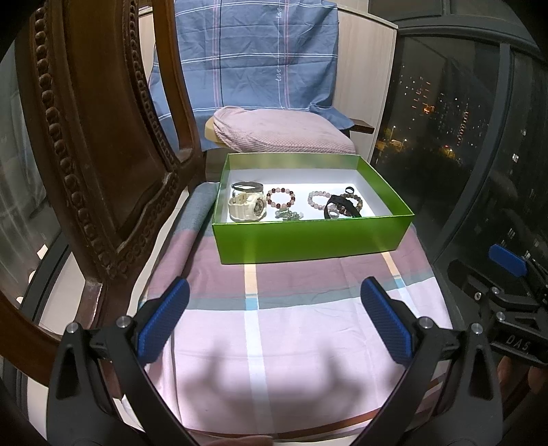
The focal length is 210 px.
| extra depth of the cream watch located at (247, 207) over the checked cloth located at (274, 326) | 108 millimetres |
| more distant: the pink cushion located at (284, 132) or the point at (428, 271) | the pink cushion located at (284, 132) |
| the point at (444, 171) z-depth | 678 millimetres |
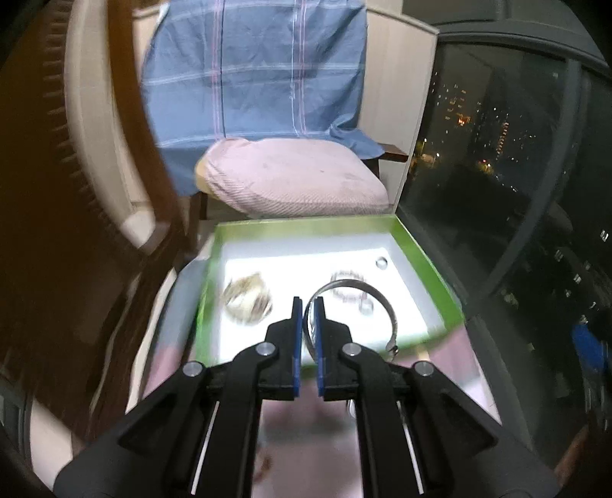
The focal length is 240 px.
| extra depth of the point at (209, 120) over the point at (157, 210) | 510 millimetres |
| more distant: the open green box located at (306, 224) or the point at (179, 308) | the open green box located at (306, 224) |
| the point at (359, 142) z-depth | 842 millimetres |
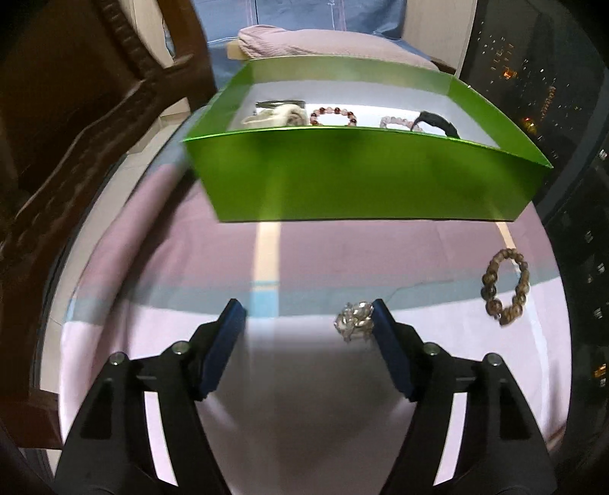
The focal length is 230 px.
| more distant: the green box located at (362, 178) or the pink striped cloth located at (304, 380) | the green box |
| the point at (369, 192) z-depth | 129 millimetres |
